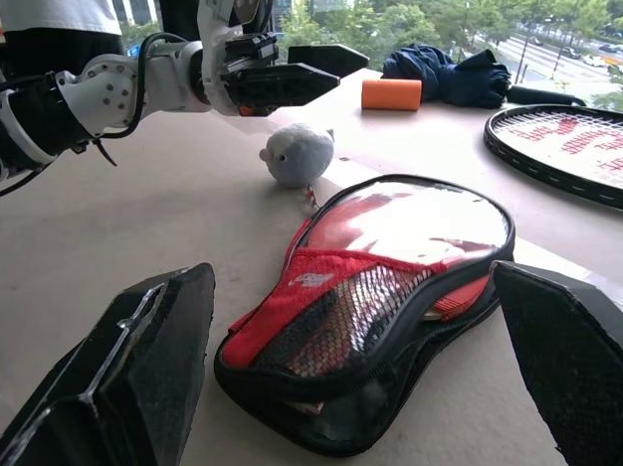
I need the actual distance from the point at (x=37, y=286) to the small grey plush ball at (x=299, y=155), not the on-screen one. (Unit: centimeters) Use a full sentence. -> From the point at (x=37, y=286) to the small grey plush ball at (x=299, y=155) it is 25.1 cm.
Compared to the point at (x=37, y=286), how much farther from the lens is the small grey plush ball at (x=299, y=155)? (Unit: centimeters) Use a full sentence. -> Relative to the camera, the small grey plush ball at (x=299, y=155) is deeper than the point at (x=37, y=286) by 7.4 cm.
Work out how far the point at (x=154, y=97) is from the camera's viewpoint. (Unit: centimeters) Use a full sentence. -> The point at (x=154, y=97) lies at roughly 36.7 cm from the camera.
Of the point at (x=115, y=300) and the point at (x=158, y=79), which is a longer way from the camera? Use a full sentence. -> Out of the point at (x=115, y=300) and the point at (x=158, y=79), the one further from the camera is the point at (x=158, y=79).
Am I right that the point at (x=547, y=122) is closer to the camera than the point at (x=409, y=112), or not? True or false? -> True
